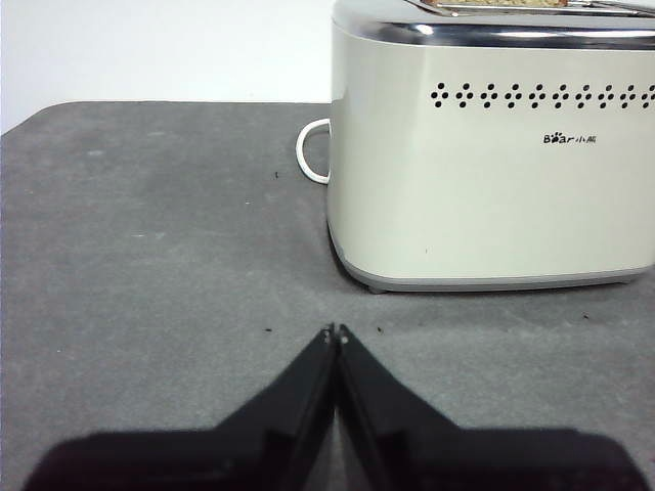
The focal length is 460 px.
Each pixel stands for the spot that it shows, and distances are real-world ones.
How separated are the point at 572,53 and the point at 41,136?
2.015 ft

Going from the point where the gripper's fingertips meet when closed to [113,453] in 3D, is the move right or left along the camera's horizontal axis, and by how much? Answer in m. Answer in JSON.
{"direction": "left", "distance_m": 0.026}

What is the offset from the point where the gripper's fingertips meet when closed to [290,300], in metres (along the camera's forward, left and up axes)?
(0.206, 0.033, -0.013)

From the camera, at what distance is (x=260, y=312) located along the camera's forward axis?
327 mm

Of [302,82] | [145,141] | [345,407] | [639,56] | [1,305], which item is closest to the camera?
[345,407]

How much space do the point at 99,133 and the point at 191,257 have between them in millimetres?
340

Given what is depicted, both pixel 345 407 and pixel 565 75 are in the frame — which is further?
pixel 565 75

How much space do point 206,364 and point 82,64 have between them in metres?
0.610

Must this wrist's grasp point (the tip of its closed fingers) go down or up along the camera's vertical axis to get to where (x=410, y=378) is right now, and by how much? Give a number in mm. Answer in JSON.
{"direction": "down", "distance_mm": 53}

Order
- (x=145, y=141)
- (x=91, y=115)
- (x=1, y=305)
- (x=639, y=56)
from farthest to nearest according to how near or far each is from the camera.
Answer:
1. (x=91, y=115)
2. (x=145, y=141)
3. (x=1, y=305)
4. (x=639, y=56)

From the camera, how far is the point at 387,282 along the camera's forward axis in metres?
0.333

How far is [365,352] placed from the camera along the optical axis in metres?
0.112

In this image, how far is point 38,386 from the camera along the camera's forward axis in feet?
0.885

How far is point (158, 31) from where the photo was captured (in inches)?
26.72

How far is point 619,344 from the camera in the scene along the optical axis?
11.76 inches

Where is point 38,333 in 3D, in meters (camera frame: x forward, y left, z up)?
(0.305, 0.194, -0.057)

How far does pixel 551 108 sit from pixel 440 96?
6.4 cm

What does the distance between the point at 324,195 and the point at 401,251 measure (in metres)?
0.179

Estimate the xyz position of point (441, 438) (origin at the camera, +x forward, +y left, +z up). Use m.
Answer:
(0.056, -0.013, -0.023)

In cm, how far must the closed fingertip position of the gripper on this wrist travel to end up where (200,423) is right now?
15.6

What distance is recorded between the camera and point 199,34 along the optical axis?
2.249 feet

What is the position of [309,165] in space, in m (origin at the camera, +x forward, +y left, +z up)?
(0.542, 0.030, 0.095)

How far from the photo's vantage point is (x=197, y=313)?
1.065 feet

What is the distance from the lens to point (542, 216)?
0.304 meters

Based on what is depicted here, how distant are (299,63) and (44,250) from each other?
1.574 feet

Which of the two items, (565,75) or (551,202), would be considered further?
(551,202)

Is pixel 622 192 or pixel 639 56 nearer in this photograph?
pixel 639 56
